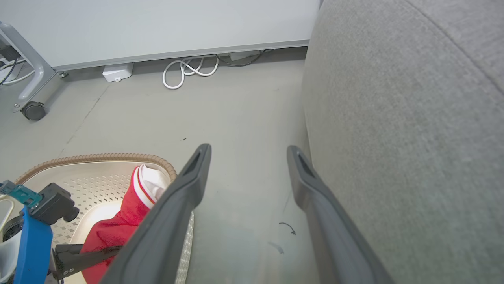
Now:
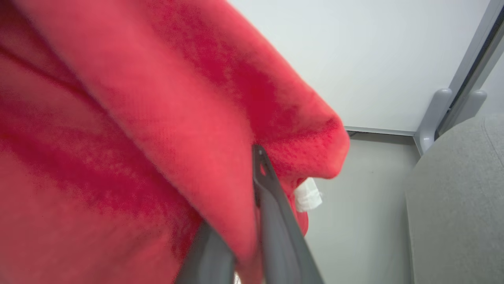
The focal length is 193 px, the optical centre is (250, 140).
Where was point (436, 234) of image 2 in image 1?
[322, 103]
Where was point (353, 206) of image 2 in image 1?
[261, 125]
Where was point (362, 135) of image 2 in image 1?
[268, 57]
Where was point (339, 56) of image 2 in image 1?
out of view
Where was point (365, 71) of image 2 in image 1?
out of view
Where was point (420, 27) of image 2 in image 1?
out of view
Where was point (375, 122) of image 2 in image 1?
[273, 33]
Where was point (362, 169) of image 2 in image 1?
[269, 88]
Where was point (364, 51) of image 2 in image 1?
out of view
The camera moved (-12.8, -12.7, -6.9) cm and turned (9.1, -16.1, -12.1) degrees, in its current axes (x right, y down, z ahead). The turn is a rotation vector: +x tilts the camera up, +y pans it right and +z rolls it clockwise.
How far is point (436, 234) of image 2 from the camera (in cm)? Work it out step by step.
In image 1: (322, 103)
Lens distortion: too large to triangulate
Estimated depth: about 28.0 cm
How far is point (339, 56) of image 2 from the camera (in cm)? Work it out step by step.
In image 1: out of view, so can't triangulate
Estimated depth: about 52.2 cm
